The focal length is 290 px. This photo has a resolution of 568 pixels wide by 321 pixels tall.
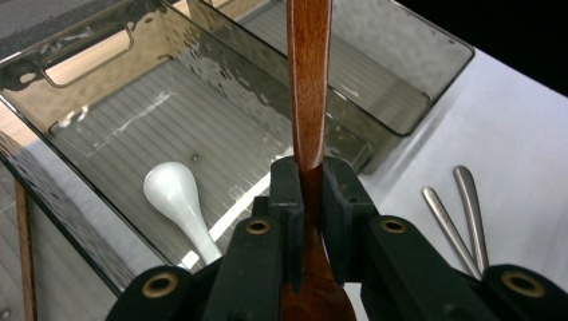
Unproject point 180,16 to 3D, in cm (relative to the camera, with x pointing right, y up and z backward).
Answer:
(-9.9, 13.8, -27.6)

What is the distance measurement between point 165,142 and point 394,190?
233mm

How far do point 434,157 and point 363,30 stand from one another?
6.88 inches

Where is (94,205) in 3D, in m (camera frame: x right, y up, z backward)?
(-0.165, -0.039, -0.251)

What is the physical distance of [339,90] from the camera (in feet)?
1.127

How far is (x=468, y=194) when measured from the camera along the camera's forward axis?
11.59 inches

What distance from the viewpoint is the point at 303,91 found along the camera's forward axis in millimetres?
85

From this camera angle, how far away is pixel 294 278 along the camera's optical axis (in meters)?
0.076

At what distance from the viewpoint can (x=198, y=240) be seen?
239mm

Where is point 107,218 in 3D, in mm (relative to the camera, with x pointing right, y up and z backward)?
(-150, -50, -247)

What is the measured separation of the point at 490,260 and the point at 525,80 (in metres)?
0.265

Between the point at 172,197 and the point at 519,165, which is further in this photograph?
the point at 519,165

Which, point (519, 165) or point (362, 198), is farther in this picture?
point (519, 165)

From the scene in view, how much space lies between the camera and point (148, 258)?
0.236 metres

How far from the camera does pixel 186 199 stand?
247mm

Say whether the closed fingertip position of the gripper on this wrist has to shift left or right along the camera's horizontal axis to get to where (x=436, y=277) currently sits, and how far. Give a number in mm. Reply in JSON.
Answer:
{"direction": "right", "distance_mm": 17}

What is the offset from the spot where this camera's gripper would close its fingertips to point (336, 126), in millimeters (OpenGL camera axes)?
(32, 35, -116)

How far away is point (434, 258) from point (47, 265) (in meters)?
0.281

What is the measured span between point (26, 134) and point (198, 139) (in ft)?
0.527

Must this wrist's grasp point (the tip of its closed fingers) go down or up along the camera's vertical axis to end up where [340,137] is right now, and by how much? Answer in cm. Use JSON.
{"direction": "up", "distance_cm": 2.7}

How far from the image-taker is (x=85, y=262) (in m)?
0.230

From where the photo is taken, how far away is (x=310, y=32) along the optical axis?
0.263 feet

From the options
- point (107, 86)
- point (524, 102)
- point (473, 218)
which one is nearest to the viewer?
point (473, 218)

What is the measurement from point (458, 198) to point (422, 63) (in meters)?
0.156

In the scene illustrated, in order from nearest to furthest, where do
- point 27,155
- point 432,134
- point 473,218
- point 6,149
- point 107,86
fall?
point 6,149, point 27,155, point 473,218, point 107,86, point 432,134

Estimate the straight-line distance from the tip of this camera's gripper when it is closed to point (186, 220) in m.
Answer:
0.161

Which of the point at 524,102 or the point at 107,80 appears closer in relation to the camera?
the point at 107,80
